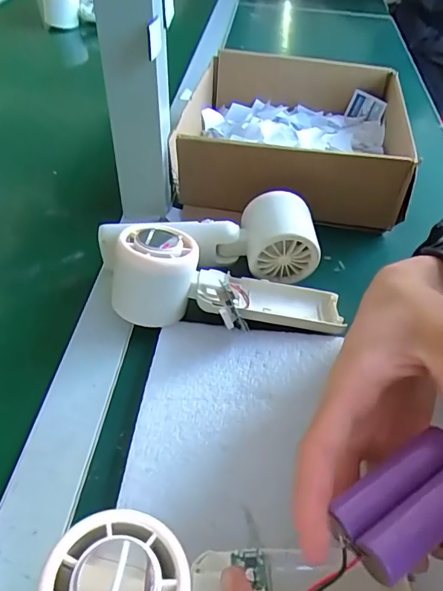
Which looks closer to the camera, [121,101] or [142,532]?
[142,532]

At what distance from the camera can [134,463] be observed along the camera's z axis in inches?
10.37

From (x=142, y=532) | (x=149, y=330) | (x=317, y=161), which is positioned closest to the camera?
(x=142, y=532)

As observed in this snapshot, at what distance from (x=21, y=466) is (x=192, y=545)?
0.356ft

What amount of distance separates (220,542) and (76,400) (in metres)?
0.127

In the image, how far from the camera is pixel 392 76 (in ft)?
1.717

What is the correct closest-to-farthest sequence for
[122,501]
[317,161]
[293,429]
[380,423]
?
[380,423], [122,501], [293,429], [317,161]

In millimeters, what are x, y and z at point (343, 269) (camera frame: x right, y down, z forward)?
(102, -22, 394)

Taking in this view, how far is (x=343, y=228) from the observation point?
0.428 meters

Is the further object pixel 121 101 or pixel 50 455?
pixel 121 101

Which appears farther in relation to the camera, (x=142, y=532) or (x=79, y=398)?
(x=79, y=398)

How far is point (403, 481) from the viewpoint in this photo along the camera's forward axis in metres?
0.192

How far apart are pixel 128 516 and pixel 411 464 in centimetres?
12.0

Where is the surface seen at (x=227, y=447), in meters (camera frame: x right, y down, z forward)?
(0.003, 0.088, 0.272)

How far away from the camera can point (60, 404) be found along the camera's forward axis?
30.1cm

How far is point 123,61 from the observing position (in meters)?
0.327

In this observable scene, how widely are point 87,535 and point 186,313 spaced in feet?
0.574

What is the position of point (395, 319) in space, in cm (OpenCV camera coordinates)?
(8.1, 1.1, 22.0)

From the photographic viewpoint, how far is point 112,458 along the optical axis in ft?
0.897

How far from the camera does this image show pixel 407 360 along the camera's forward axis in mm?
207

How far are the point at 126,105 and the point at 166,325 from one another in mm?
169

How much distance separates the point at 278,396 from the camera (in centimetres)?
29.5

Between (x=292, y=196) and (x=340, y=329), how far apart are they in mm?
112
